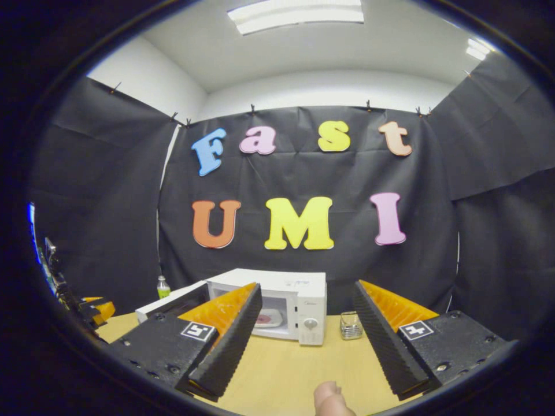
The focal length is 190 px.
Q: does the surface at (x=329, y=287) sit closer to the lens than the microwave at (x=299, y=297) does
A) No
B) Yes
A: A) No
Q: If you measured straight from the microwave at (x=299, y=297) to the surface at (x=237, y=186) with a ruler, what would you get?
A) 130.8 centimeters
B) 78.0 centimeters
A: B) 78.0 centimeters
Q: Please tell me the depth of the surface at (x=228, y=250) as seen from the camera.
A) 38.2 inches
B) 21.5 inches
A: A) 38.2 inches
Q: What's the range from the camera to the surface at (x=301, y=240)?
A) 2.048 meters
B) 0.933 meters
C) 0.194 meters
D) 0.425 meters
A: B) 0.933 meters
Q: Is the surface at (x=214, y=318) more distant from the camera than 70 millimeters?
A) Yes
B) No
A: A) Yes
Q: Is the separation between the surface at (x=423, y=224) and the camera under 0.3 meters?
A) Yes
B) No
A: B) No
